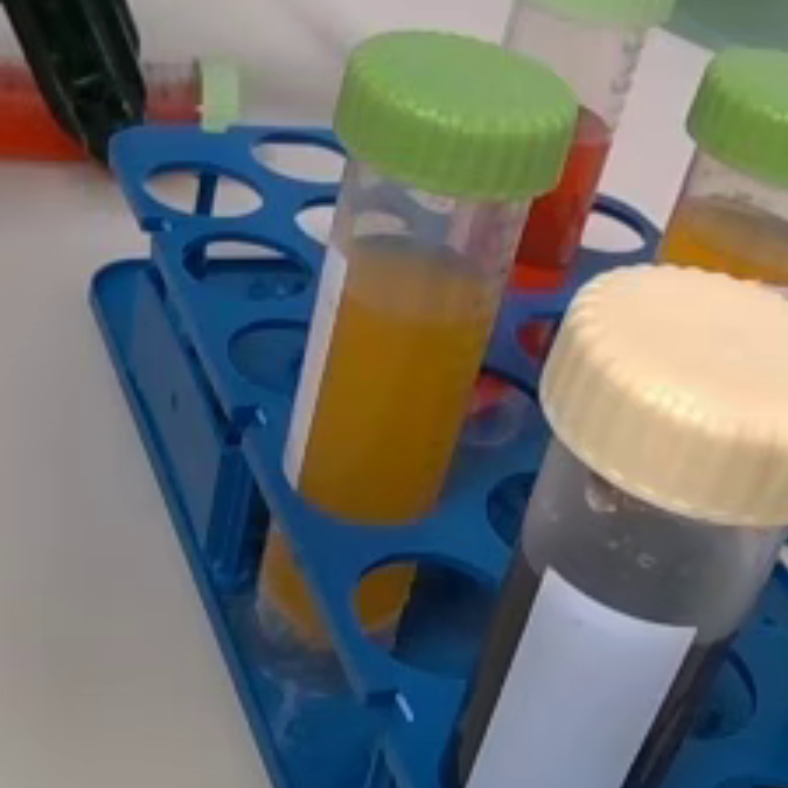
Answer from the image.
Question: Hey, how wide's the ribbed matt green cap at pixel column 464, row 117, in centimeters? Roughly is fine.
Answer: 3

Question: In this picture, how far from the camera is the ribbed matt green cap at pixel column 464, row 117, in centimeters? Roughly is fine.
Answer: 19

